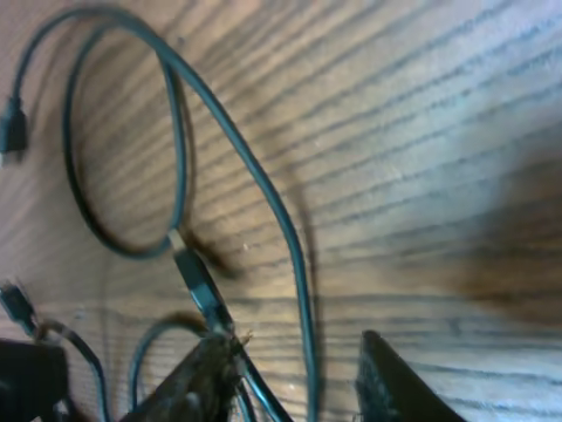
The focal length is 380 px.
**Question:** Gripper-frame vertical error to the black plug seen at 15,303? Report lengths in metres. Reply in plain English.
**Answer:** Move 0.093 metres down.

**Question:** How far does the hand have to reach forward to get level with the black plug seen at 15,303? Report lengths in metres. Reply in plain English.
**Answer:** 0.133 metres.

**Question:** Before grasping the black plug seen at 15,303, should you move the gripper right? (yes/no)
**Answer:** no

